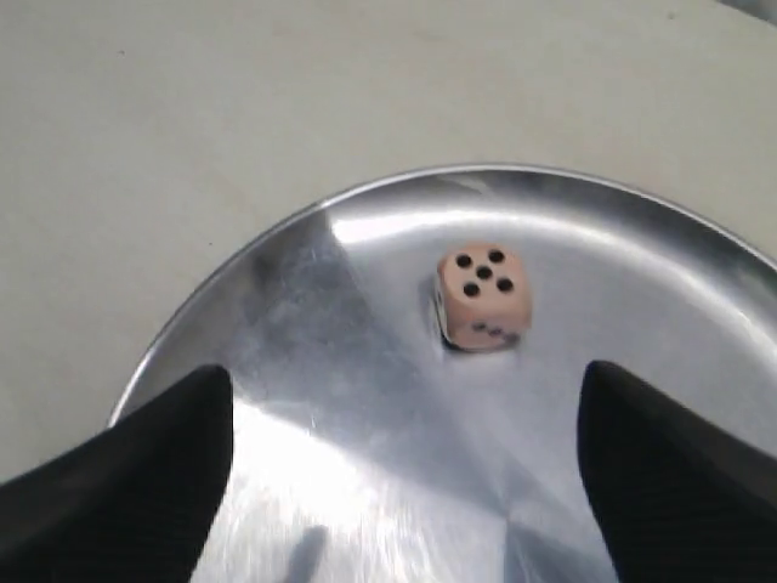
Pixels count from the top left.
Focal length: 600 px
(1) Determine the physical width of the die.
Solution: Roughly 3.3 centimeters.
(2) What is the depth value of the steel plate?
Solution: Roughly 20.1 centimeters.
